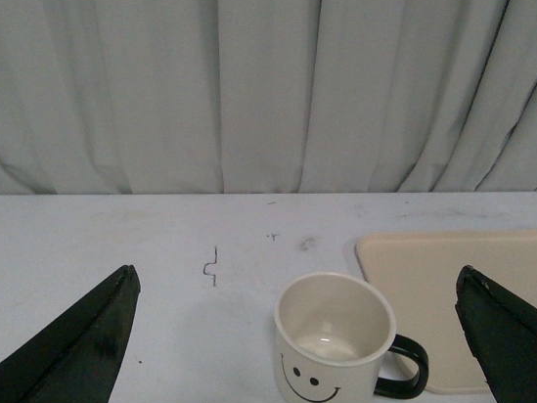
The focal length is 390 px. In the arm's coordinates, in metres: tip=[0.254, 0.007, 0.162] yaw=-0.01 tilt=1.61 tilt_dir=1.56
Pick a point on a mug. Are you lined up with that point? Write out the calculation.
Mug: pixel (335, 342)
Where the gripper would land if lowered straight down: below the image
Error right in the image ~ 0.076 m
Error up in the image ~ 0.189 m
Image right, in the arm's axes = (cos(yaw), sin(yaw)) = (cos(-0.01), sin(-0.01)) = (1.000, -0.010)
Image up, in the arm's axes = (-sin(yaw), cos(yaw)) = (0.010, 1.000)
Move = error right * image right + error up * image up = 0.076 * (1.000, -0.010) + 0.189 * (0.010, 1.000) = (0.078, 0.188) m
Goal = tip + move = (0.254, 0.007) + (0.078, 0.188) = (0.332, 0.195) m
Length of the move = sqrt(0.078**2 + 0.188**2) = 0.204 m
Lined up (within 0.02 m)? 0.204 >= 0.02, so no
